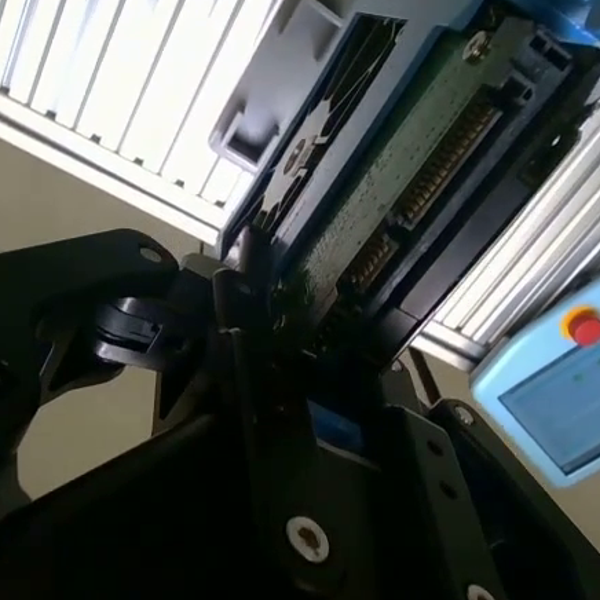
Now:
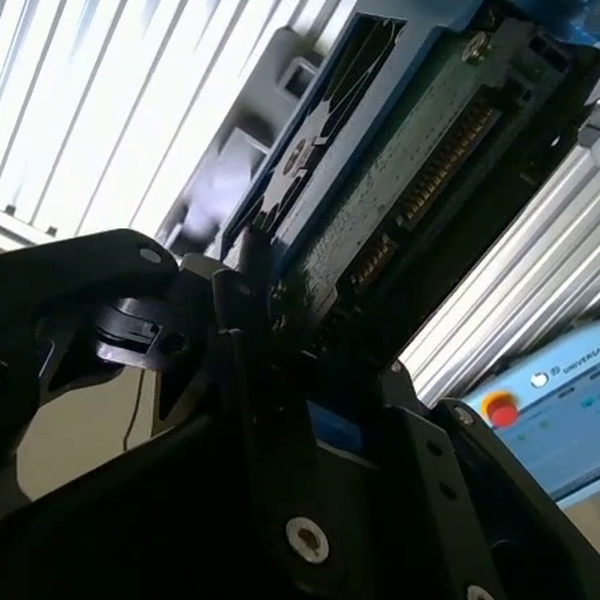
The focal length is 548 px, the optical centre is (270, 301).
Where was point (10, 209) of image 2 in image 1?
[50, 114]
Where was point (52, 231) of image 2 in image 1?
[96, 138]
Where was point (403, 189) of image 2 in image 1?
on the gripper
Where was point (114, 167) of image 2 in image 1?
[165, 58]
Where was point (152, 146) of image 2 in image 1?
[206, 32]
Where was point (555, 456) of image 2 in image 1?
out of view
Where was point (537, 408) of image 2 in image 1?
out of view
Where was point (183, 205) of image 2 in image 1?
[240, 101]
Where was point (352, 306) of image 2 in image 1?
moved
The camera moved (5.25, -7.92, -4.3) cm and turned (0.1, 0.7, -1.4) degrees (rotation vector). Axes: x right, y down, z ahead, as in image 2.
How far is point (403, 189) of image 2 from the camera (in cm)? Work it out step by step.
In image 1: it moves with the camera, so can't triangulate
Depth ≈ 10.5 cm
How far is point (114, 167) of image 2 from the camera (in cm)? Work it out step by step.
In image 1: (165, 58)
Lens distortion: small
Corrected for the turn = (165, 58) rotated by (-0.1, -0.7, 1.4) degrees = (164, 56)
Disparity in y = 56 − 167 = -111 px
Pixels from centre = 56 − 301 = -245 px
Depth = (focal length × move down − pixels from centre × move ahead) ÷ disparity = (548 × (-7.92) − (-245) × (-4.3)) ÷ (-111) = (-4340.16 − 1053.5) ÷ (-111) = -5393.66 ÷ (-111) = 48.6 cm
